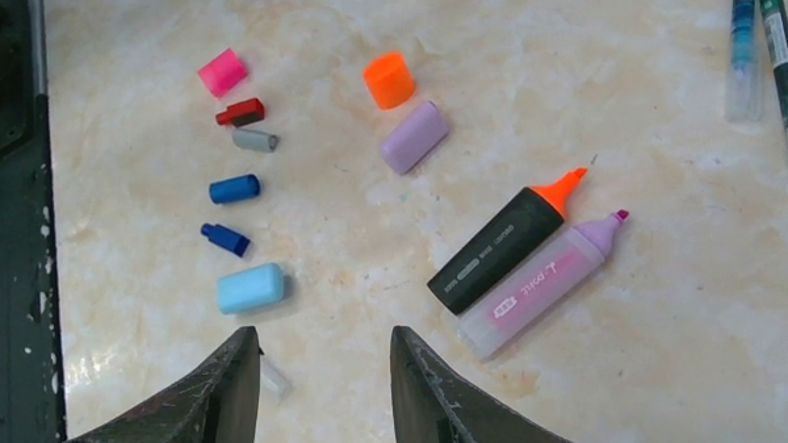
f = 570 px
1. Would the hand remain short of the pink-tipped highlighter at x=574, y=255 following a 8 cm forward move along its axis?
yep
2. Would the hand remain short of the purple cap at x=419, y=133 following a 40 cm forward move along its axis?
nope
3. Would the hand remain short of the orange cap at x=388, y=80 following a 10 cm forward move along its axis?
yep
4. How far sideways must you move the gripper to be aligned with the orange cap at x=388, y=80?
right by 33 mm
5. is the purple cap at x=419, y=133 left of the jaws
nope
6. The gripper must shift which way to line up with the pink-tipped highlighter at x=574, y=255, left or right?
right
